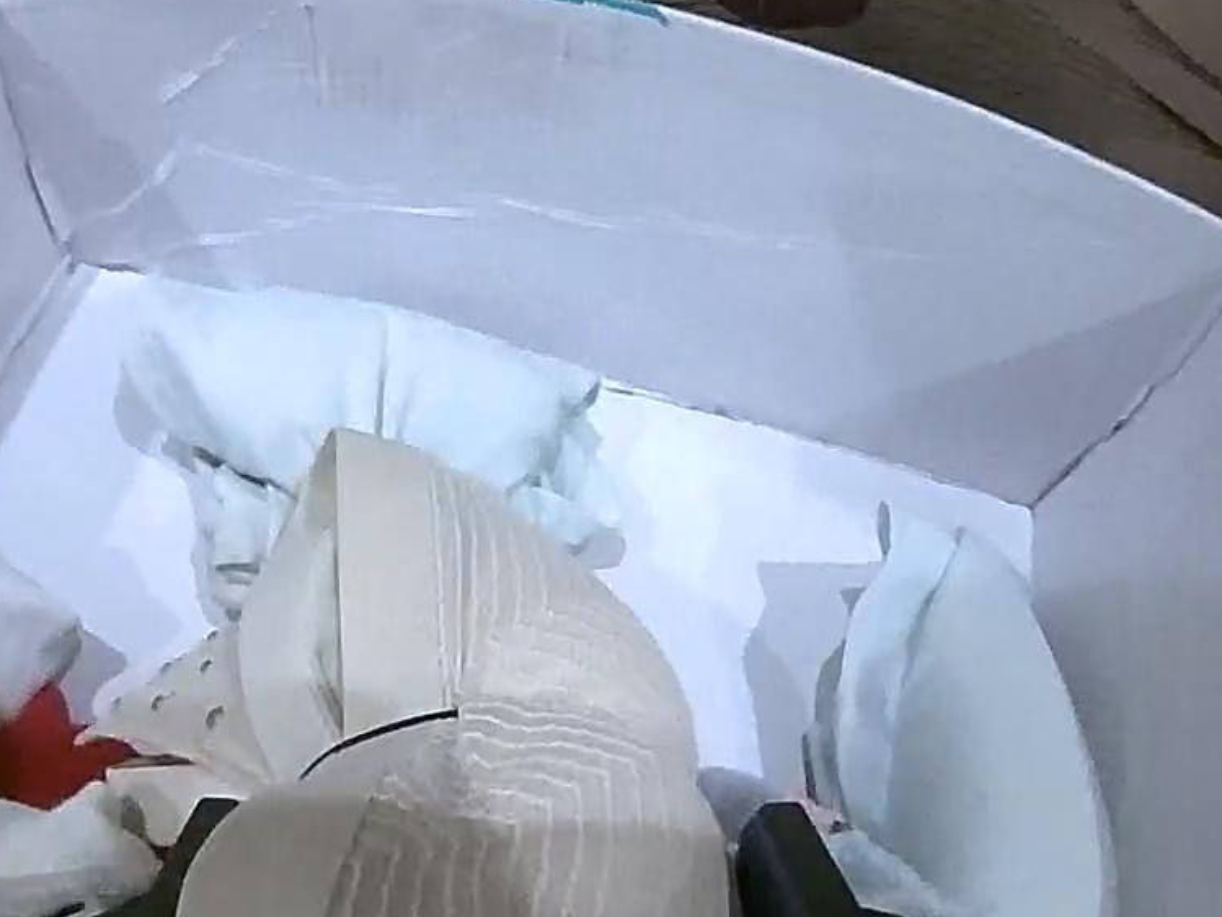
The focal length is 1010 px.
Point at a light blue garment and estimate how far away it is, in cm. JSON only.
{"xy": [442, 387], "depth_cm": 22.9}
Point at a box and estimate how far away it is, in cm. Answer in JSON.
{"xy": [779, 239], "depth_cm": 19.8}
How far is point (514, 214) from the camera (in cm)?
21.3
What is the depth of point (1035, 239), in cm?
17.5
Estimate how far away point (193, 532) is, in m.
0.232
